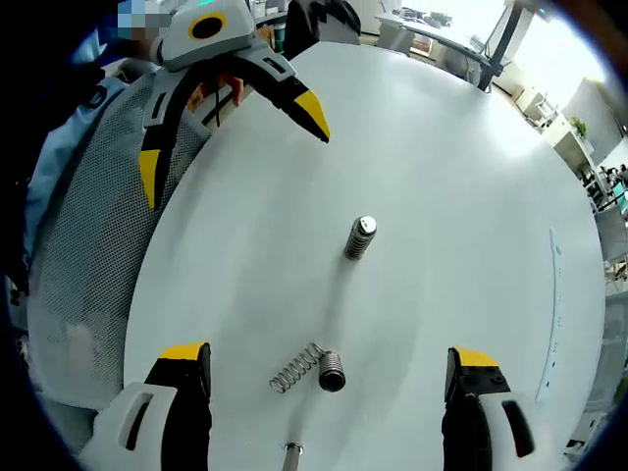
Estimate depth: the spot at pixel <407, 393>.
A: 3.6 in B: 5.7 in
B
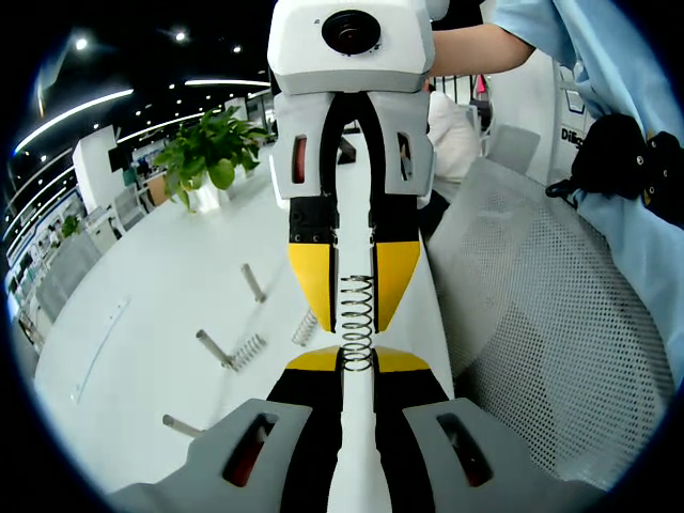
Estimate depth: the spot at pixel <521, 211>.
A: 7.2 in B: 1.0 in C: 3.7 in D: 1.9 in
A
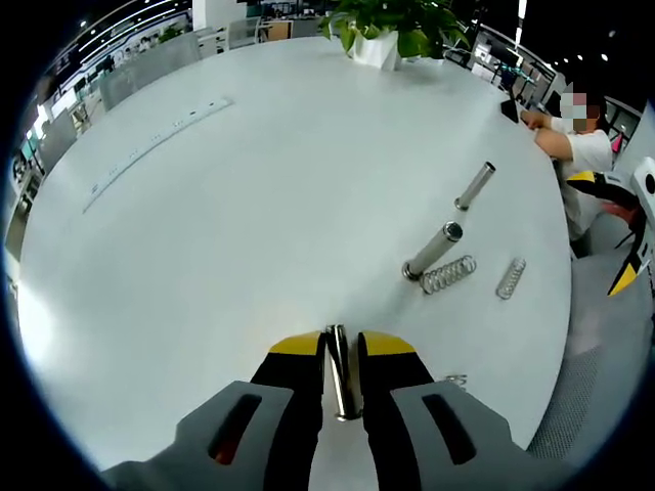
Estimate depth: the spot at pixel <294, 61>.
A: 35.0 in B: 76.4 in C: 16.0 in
C
